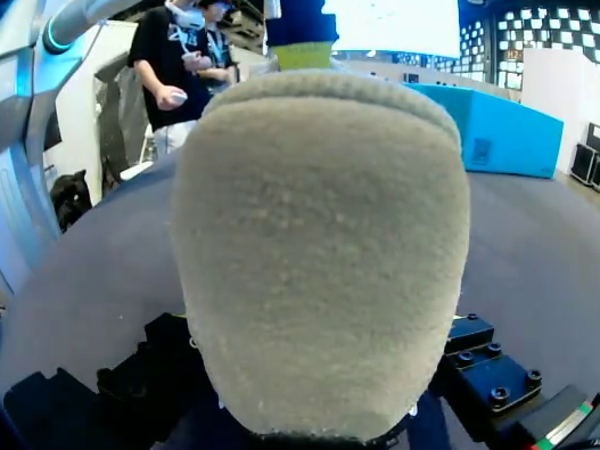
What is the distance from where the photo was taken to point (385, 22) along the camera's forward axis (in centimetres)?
115.0

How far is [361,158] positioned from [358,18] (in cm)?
193.4

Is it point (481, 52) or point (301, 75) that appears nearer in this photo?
point (301, 75)

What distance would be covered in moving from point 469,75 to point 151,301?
6785mm

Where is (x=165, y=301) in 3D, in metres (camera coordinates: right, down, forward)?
(-0.099, 0.056, 0.150)

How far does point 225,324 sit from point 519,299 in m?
0.195

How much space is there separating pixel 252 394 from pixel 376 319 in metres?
0.035

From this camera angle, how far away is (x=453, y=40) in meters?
0.975

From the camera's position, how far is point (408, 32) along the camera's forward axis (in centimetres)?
111.8

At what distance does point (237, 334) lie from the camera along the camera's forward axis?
0.155ft

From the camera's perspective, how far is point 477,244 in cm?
17.6

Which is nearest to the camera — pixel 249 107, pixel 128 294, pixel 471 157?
pixel 249 107

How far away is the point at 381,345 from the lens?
4.4cm

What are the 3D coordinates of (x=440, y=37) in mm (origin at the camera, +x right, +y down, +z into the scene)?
(898, -1250, 1015)

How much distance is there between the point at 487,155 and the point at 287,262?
436mm

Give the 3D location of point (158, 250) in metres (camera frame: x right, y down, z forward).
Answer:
(-0.137, 0.025, 0.203)

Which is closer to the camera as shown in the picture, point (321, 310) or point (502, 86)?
point (321, 310)

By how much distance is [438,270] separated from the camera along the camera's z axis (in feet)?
0.146

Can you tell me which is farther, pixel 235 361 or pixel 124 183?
pixel 124 183

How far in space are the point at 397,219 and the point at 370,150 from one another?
0.013 metres

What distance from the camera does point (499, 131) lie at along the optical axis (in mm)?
279

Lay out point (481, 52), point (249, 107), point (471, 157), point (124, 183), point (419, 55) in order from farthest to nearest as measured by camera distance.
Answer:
point (481, 52), point (419, 55), point (124, 183), point (471, 157), point (249, 107)

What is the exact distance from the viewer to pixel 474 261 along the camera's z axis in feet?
0.523
